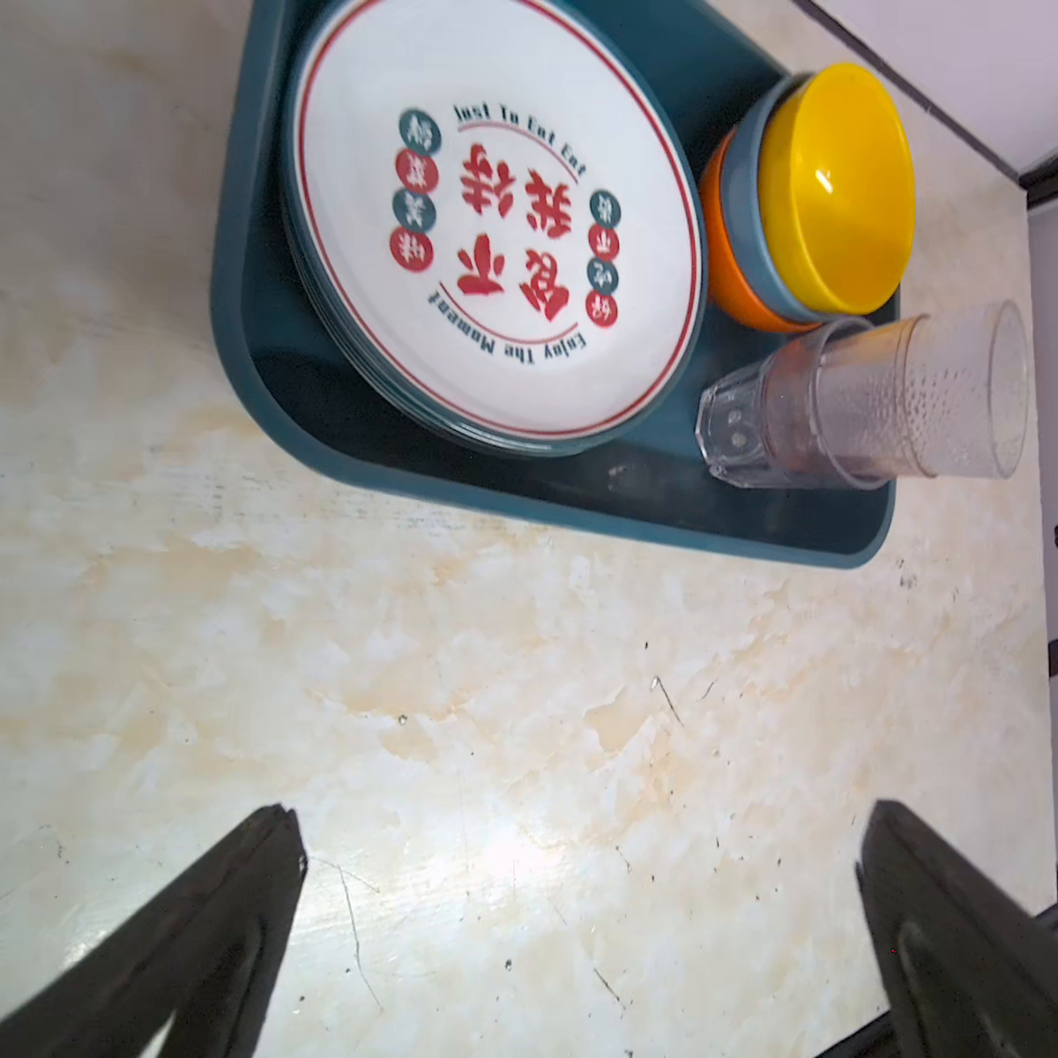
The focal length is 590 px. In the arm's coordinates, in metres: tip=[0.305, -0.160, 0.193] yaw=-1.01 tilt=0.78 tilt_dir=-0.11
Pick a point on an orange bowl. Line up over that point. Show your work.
Orange bowl: pixel (733, 295)
Spot straight below the gripper: (338, 682)
Error right in the picture ≈ 0.189 m
Error up in the picture ≈ 0.184 m
Picture right, in the arm's axes = (cos(yaw), sin(yaw)) = (cos(-1.01), sin(-1.01)) = (0.532, -0.847)
Picture up, in the arm's axes = (-sin(yaw), cos(yaw)) = (0.847, 0.532)
Move = error right * picture right + error up * picture up = 0.189 * (0.532, -0.847) + 0.184 * (0.847, 0.532) = (0.256, -0.062) m
Target = tip + move = (0.305, -0.160) + (0.256, -0.062) = (0.561, -0.222) m
Length of the move = sqrt(0.256^2 + (-0.062)^2) = 0.263 m
Already lined up (within 0.02 m)? 0.263 >= 0.02, so no
